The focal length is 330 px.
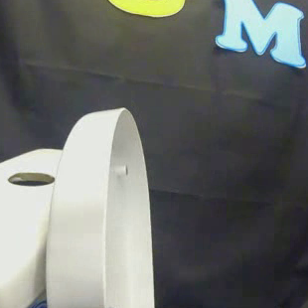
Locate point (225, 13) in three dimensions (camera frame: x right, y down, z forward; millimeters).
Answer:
(281, -592, 1070)

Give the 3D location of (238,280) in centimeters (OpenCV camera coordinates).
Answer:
(33.7, 52.2, 110.6)

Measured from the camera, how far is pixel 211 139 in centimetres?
105.8

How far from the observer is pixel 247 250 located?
1100mm

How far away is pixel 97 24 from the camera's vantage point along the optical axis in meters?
0.997

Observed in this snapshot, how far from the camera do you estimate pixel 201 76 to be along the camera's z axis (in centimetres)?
105.0

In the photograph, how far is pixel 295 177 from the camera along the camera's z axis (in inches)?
44.12

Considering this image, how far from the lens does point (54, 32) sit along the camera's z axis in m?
0.967

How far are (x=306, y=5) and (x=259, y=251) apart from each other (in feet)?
3.815

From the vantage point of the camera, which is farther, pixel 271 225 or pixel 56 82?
pixel 271 225

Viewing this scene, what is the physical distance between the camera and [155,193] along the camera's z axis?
103.5 centimetres

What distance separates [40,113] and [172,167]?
457mm

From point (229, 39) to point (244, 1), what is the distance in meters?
0.228

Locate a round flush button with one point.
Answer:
(31, 179)

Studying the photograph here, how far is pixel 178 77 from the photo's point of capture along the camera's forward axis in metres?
1.039

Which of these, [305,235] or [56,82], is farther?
[305,235]

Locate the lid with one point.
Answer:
(98, 233)

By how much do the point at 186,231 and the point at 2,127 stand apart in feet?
2.330
